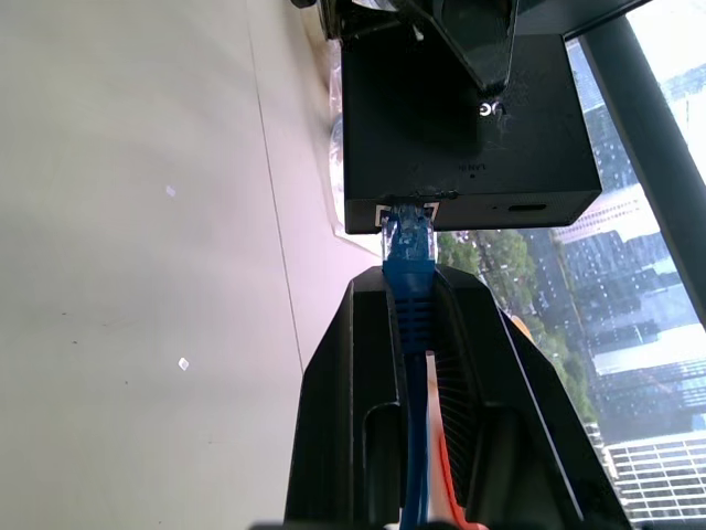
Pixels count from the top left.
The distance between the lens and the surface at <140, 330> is 7.9 in.
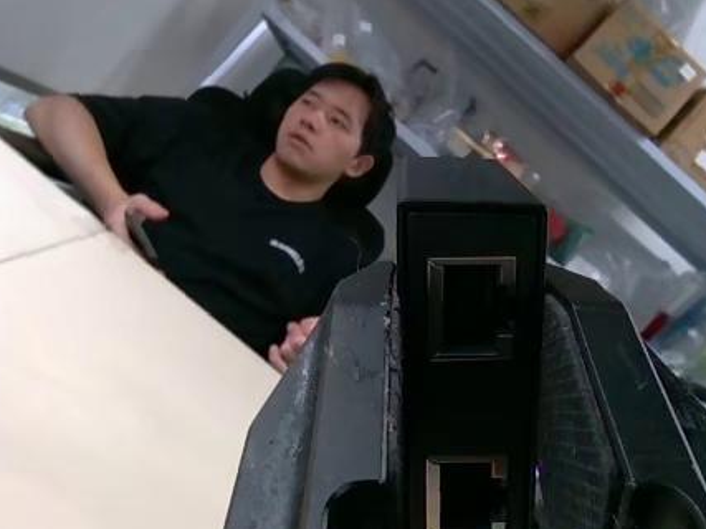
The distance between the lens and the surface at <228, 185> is 42.3 in.
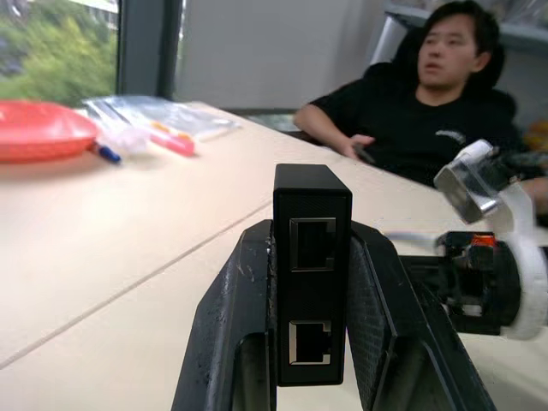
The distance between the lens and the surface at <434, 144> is 34.9 in.
